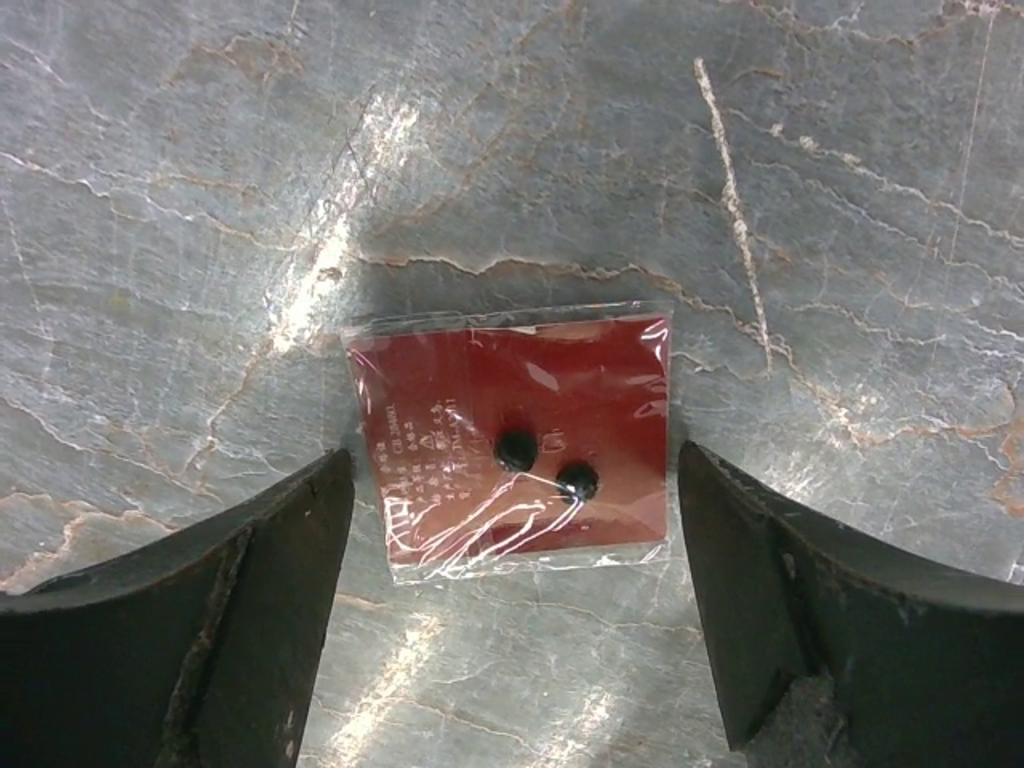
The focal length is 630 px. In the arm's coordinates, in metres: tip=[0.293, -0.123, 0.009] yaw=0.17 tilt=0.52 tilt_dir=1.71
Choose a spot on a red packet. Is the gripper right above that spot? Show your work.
Red packet: at (581, 384)
Where the gripper would land: (512, 467)
Offset right in the image ≈ 0.016 m
Offset up in the image ≈ 0.022 m
Image right, in the arm's axes = (cos(yaw), sin(yaw)) = (cos(0.17), sin(0.17)) = (0.986, 0.169)
Image up, in the arm's axes = (-sin(yaw), cos(yaw)) = (-0.169, 0.986)
Move = offset right · image right + offset up · image up = 0.016 · (0.986, 0.169) + 0.022 · (-0.169, 0.986) = (0.012, 0.024) m
Target = tip + move = (0.293, -0.123) + (0.012, 0.024) = (0.305, -0.099) m
Length of the move = √(0.012² + 0.024²) = 0.027 m
Lined up (within 0.02 m)? 0.027 ≥ 0.02, so no
